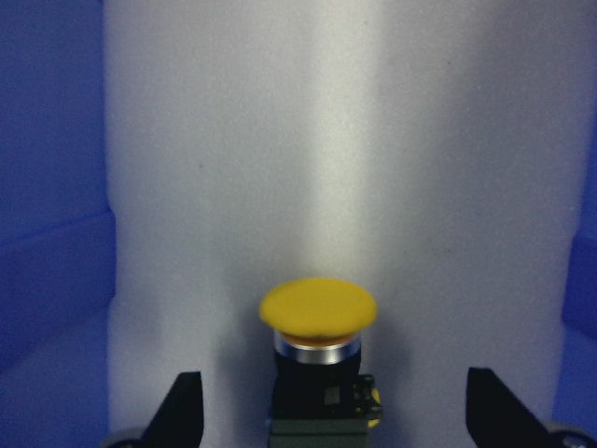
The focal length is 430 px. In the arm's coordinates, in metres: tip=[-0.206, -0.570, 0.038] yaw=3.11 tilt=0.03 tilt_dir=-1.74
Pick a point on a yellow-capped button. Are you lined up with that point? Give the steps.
Yellow-capped button: at (315, 308)
Where the gripper would land: (332, 380)
Gap right in the picture ≈ -0.006 m
Gap up in the picture ≈ 0.030 m
Picture right, in the arm's axes = (cos(yaw), sin(yaw)) = (cos(3.11), sin(3.11)) = (-1.000, 0.032)
Picture up, in the arm's axes = (-sin(yaw), cos(yaw)) = (-0.032, -1.000)
Move = gap right * picture right + gap up * picture up = -0.006 * (-1.000, 0.032) + 0.030 * (-0.032, -1.000) = (0.005, -0.030) m
Goal = tip + move = (-0.206, -0.570) + (0.005, -0.030) = (-0.201, -0.600) m
Distance to move = sqrt(0.005^2 + (-0.030)^2) = 0.030 m
Lined up (within 0.02 m)? 0.030 >= 0.02, so no
